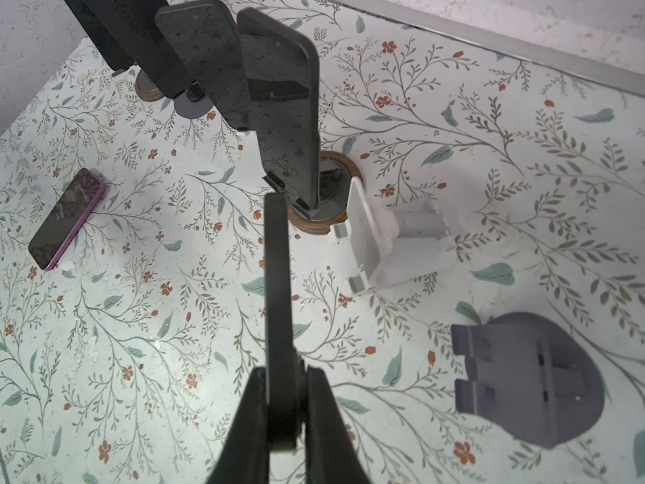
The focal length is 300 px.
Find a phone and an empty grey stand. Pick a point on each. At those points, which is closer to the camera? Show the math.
Phone: at (277, 279), depth ≈ 9.2 cm
Empty grey stand: at (531, 381), depth ≈ 16.4 cm
Comparison: 9.2 < 16.4
Closer: phone
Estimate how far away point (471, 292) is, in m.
0.262
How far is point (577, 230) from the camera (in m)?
0.251
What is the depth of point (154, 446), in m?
0.310
